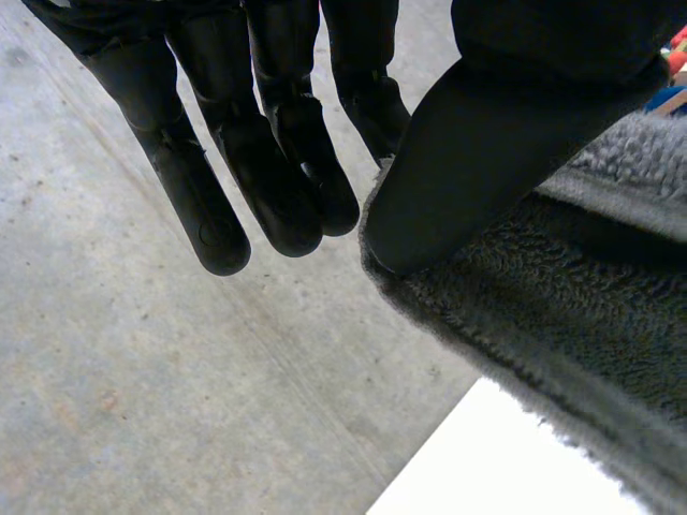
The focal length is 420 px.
Operator: I want to know how far point (250, 366) is from the camera.
a: 72.5 cm b: 144.0 cm c: 36.5 cm d: 18.4 cm
Robot: a: 72.5 cm
Operator: At what distance from the camera does point (50, 431) appear?
a: 61.0 cm b: 37.4 cm c: 99.6 cm d: 22.9 cm
Robot: a: 61.0 cm
Operator: Compute the depth of point (312, 444) in camera coordinates.
a: 295.6 cm b: 145.1 cm c: 71.2 cm d: 602.0 cm
Robot: c: 71.2 cm
Operator: Point (91, 181) is how far from the camera?
a: 145.1 cm b: 74.7 cm
Robot: b: 74.7 cm
Operator: Distance from point (363, 347) to point (184, 313)?
a: 16.6 cm b: 4.3 cm c: 8.4 cm d: 32.8 cm
Robot: d: 32.8 cm
Operator: How distant is point (50, 431) from point (71, 268)?
a: 25.2 cm b: 11.9 cm
Robot: a: 25.2 cm
Operator: From the camera, how far is point (363, 347)?
a: 79.9 cm b: 49.7 cm c: 31.0 cm d: 19.3 cm
Robot: a: 79.9 cm
